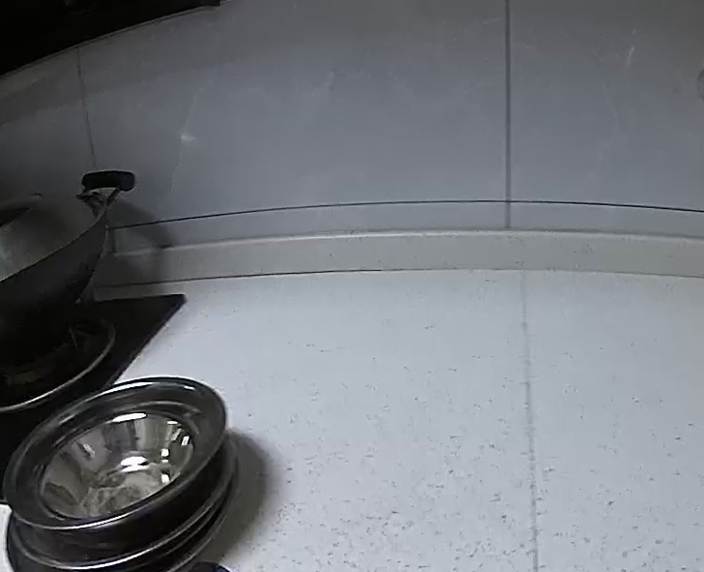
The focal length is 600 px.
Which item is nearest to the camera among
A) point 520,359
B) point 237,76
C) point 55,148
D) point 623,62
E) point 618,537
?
point 618,537

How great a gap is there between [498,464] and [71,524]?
30.8cm

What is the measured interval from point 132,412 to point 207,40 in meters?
0.496

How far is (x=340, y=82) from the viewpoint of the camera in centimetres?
71.4

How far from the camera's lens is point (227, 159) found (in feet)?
2.577

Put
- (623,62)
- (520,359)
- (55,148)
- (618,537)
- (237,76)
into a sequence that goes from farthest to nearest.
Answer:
(55,148) → (237,76) → (623,62) → (520,359) → (618,537)

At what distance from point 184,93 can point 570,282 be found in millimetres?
561

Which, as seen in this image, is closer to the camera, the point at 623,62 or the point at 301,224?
the point at 623,62

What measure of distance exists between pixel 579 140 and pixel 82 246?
0.585m

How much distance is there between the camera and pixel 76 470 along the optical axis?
0.415 metres

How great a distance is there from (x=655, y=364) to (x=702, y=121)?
13.08 inches

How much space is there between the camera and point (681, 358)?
0.524m

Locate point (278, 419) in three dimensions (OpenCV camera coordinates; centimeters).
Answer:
(-6.6, 11.4, 51.2)

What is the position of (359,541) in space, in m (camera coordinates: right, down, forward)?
(0.001, 0.168, 0.371)

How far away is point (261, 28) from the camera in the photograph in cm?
70.4

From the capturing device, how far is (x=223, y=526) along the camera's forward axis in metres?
0.400

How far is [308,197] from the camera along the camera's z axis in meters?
0.784

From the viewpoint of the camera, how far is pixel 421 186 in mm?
746

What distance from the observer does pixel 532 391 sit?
0.504 m

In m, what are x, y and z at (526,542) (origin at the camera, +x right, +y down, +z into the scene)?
(0.111, 0.165, 0.348)

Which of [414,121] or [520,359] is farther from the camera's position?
[414,121]

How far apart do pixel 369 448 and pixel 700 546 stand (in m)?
0.262

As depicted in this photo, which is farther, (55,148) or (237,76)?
(55,148)
